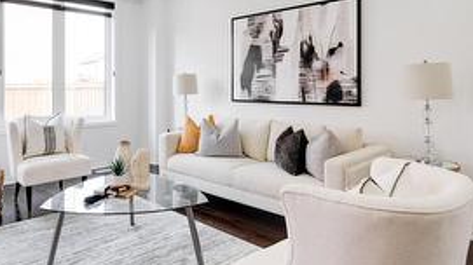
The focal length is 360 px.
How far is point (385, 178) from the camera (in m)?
1.532
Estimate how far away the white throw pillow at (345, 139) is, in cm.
319.9
